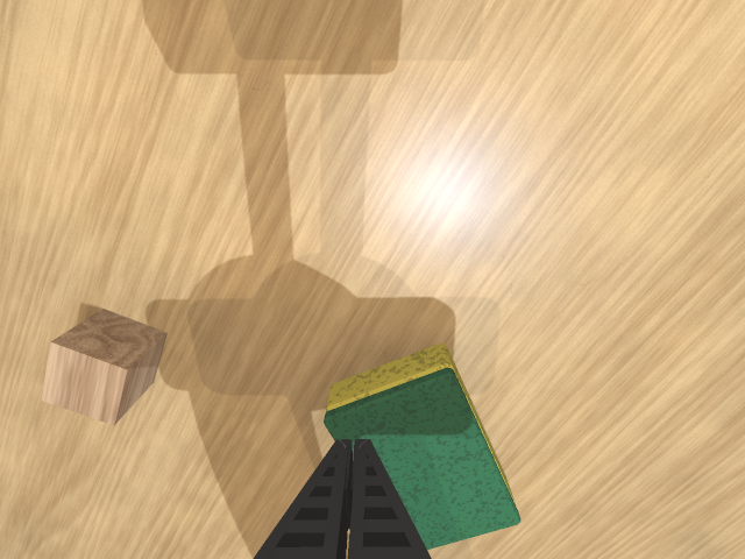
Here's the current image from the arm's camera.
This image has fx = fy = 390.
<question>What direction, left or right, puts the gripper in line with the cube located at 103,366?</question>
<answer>Left</answer>
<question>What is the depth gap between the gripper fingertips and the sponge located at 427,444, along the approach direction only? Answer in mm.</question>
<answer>Roughly 28 millimeters</answer>
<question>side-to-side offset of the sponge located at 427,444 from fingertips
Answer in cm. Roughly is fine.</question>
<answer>Right: 3 centimeters</answer>
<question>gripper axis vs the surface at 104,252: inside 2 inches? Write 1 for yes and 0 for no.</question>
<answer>0</answer>
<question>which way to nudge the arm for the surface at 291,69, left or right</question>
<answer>Left</answer>
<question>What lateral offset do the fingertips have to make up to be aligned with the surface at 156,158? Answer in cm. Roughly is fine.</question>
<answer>Left: 8 centimeters</answer>
